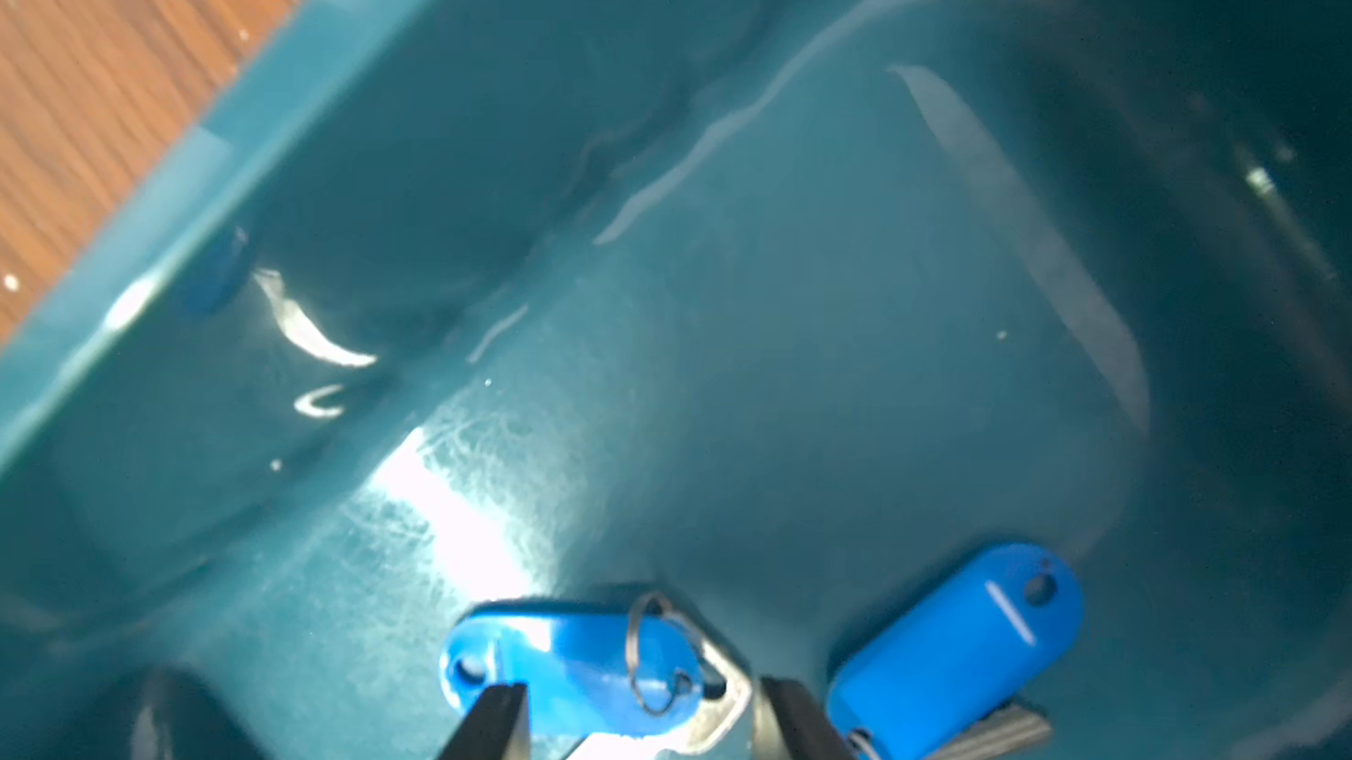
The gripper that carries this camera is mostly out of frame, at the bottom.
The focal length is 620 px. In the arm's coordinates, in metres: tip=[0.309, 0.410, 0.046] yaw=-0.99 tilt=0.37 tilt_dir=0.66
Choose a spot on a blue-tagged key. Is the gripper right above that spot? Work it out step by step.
Blue-tagged key: at (566, 675)
Spot straight below the gripper: (649, 661)
Offset right in the image ≈ -0.015 m
Offset up in the image ≈ -0.003 m
Image right, in the arm's axes = (cos(yaw), sin(yaw)) = (cos(-0.99), sin(-0.99)) = (0.549, -0.836)
Image up, in the arm's axes = (-sin(yaw), cos(yaw)) = (0.836, 0.549)
Move = offset right · image right + offset up · image up = -0.015 · (0.549, -0.836) + (-0.003) · (0.836, 0.549) = (-0.011, 0.011) m
New position = tip + move = (0.309, 0.410) + (-0.011, 0.011) = (0.298, 0.421) m
Length of the move = √((-0.011)² + 0.011²) = 0.016 m
Lined up (within 0.02 m)? 0.016 < 0.02, so yes
